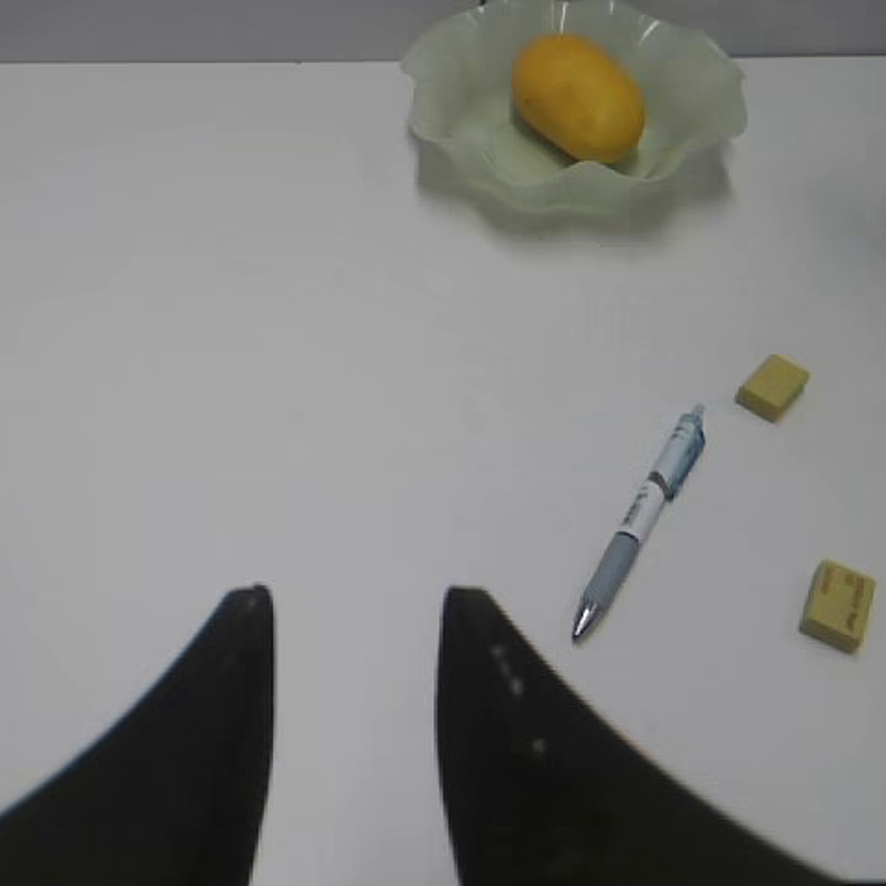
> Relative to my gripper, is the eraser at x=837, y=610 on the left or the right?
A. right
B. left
A
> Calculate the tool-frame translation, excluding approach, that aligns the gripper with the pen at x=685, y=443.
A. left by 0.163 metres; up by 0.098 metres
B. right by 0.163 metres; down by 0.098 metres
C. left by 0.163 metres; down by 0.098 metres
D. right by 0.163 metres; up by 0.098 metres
B
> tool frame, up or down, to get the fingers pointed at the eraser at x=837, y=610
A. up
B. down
B
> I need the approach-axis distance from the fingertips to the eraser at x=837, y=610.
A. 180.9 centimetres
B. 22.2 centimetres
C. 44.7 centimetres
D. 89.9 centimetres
B
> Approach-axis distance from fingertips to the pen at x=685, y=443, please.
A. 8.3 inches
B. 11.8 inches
B
